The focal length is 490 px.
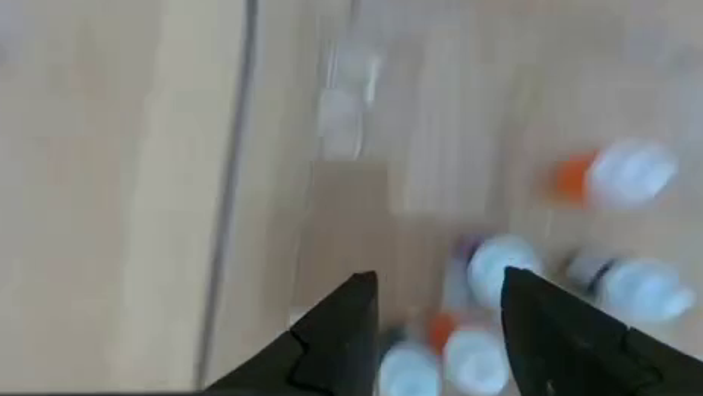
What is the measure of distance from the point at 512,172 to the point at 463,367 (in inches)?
2.78

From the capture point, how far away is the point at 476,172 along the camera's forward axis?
0.169m

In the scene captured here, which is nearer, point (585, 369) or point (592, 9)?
point (585, 369)

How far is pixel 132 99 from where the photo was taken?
0.167 m

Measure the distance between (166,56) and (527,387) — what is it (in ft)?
0.483

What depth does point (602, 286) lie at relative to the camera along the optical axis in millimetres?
157

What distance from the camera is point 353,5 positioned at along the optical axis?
0.167 m

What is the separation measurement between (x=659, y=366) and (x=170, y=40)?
16.4cm

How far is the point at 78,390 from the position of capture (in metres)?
0.170

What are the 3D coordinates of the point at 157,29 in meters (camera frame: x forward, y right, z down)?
(0.167, -0.064, -0.056)

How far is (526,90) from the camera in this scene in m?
0.168

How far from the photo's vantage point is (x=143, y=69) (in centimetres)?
16.7

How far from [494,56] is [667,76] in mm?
65

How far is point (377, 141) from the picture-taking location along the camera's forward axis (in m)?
0.168

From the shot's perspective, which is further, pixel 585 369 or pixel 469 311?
pixel 469 311

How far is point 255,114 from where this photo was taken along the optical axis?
0.168m

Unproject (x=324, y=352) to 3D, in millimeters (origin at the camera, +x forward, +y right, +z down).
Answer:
(68, -4, 21)

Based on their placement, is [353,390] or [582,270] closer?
[353,390]

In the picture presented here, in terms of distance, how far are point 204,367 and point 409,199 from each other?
90 mm

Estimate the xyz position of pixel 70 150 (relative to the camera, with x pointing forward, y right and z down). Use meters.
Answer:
(0.168, -0.092, -0.015)
